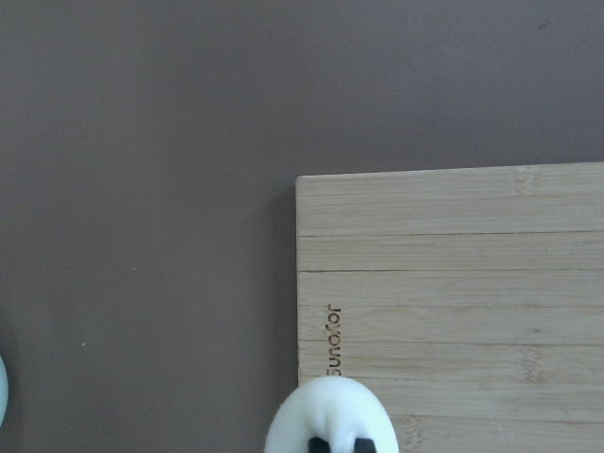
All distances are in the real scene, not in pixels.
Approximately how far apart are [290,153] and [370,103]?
0.066 meters

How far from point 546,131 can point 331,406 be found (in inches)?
9.23

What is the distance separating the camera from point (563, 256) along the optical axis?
10.44 inches

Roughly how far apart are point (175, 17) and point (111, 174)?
0.129m

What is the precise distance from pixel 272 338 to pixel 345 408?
0.157 metres

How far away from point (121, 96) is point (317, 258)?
0.646 ft

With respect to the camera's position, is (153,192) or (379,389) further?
(153,192)

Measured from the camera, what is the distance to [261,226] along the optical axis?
312 mm

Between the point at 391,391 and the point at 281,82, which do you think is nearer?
the point at 391,391

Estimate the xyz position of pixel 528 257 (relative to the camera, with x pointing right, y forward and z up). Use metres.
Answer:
(0.138, 0.269, -0.020)

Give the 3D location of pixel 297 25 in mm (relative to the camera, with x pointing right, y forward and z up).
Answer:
(-4, 316, 144)

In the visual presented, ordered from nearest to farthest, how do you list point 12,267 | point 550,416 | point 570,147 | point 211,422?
point 550,416
point 570,147
point 211,422
point 12,267

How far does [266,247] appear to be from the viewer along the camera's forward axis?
1.019 feet

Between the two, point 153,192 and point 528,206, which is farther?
point 153,192

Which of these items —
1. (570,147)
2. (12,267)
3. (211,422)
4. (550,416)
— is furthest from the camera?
(12,267)

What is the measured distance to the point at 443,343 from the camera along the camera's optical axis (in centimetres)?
27.4

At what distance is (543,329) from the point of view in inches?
10.42

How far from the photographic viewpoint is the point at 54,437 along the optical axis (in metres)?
0.330

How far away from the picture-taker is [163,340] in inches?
12.59

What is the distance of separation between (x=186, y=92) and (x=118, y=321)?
179 millimetres

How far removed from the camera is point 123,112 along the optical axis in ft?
1.095

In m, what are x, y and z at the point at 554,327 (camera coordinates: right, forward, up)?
(0.152, 0.264, -0.062)

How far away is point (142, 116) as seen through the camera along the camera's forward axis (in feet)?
1.087
